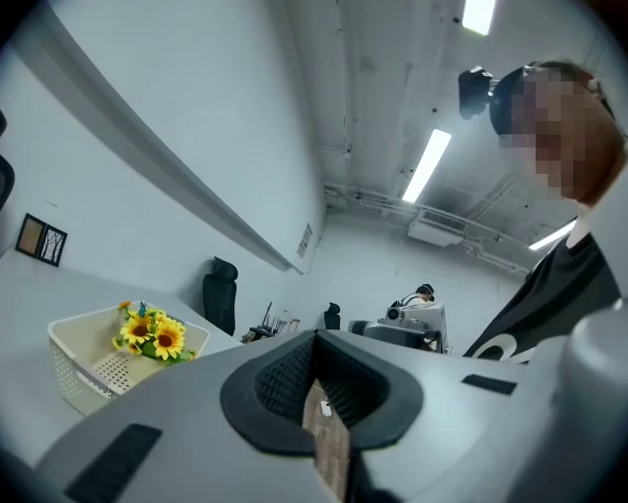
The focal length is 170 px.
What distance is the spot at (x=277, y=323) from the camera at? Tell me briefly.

The spot at (x=277, y=323) lies at roughly 236 cm from the camera.

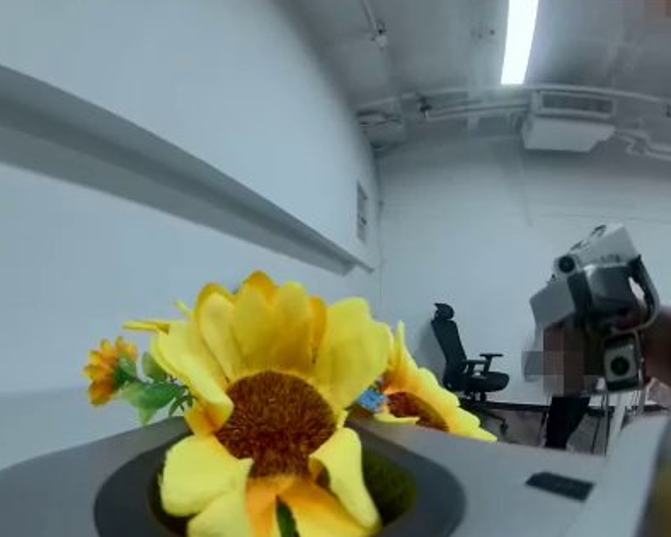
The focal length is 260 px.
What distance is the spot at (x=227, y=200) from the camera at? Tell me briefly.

The spot at (x=227, y=200) lies at roughly 101 cm from the camera.

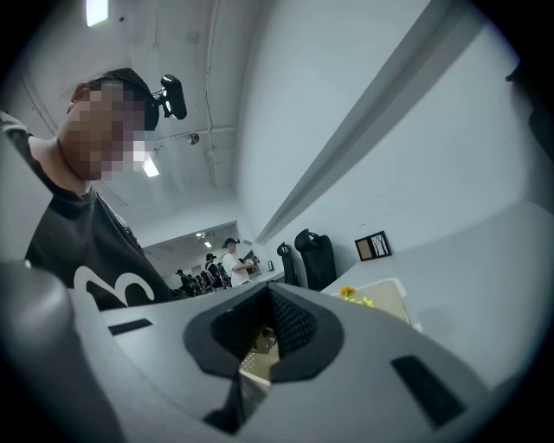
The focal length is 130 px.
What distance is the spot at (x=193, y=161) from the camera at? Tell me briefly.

The spot at (x=193, y=161) lies at roughly 212 cm from the camera.

